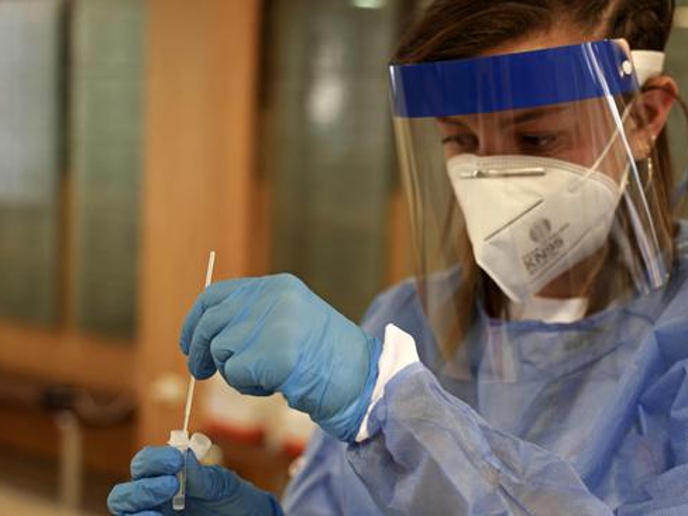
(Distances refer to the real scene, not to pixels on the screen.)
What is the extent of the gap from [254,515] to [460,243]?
400mm

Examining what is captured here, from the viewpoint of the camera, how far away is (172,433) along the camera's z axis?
3.29ft

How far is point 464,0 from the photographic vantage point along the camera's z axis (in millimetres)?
1003

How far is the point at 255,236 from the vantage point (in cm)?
323

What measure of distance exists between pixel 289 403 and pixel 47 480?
343 centimetres

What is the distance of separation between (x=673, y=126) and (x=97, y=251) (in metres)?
2.94

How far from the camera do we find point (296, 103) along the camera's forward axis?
10.2 feet

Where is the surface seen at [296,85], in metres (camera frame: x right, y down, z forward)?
(-0.16, -0.58, 3.09)

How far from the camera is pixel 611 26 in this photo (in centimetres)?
100

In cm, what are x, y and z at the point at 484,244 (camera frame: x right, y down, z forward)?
(16, -2, 103)

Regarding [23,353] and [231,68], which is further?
[23,353]

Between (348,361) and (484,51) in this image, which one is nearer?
(348,361)

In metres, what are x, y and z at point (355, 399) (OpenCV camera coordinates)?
(0.01, 0.12, 0.80)

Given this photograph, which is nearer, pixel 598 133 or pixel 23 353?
pixel 598 133

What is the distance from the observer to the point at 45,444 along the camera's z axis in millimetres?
4193

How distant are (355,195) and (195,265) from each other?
69cm

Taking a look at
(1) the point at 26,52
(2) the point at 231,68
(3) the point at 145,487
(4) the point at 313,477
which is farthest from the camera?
(1) the point at 26,52

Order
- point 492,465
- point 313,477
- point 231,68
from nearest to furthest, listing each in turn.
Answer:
point 492,465, point 313,477, point 231,68

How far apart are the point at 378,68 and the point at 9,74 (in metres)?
1.91

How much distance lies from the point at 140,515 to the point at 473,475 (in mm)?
375

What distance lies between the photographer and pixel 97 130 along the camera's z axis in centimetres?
364

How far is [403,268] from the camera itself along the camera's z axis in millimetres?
2940

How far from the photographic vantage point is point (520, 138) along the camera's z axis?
0.99 m
